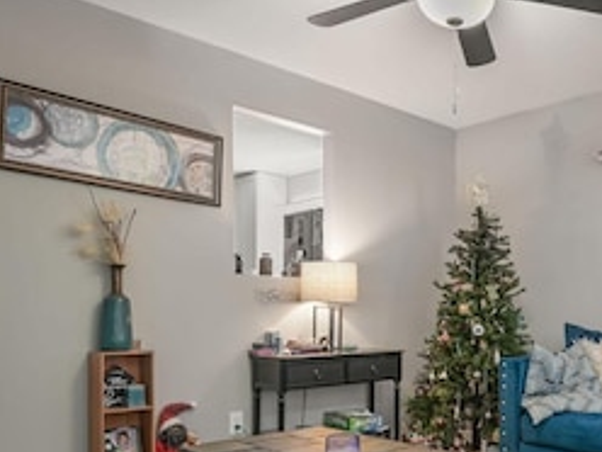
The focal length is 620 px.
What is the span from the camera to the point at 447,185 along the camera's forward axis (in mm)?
5280

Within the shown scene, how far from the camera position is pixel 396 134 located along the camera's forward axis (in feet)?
16.4

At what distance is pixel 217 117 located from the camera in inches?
164

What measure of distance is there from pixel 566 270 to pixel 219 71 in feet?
8.73

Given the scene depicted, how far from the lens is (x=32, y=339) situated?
3486 mm

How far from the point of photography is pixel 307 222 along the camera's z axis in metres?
6.48

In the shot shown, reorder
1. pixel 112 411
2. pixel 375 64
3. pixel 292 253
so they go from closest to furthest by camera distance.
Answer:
pixel 112 411, pixel 375 64, pixel 292 253

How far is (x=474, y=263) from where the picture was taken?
4.49 metres

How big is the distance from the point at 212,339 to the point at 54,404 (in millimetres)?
886

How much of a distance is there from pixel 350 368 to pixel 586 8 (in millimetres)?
2721

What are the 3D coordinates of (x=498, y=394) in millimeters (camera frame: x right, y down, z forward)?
(1289, 1109, 3858)

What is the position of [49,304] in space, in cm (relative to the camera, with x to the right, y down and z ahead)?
(-116, 42, 355)

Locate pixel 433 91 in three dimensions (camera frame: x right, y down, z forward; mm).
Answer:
(977, -962, 4578)

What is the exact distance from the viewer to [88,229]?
3707 millimetres

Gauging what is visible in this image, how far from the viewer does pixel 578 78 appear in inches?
161

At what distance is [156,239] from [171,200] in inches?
9.4

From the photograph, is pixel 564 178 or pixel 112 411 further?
pixel 564 178

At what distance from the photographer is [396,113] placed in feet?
16.5

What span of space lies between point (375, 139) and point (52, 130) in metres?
2.12

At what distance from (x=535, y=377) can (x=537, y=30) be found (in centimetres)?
201

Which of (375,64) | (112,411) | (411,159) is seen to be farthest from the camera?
(411,159)

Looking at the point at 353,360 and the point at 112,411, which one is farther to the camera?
the point at 353,360

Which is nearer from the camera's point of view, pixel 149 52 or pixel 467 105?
pixel 149 52
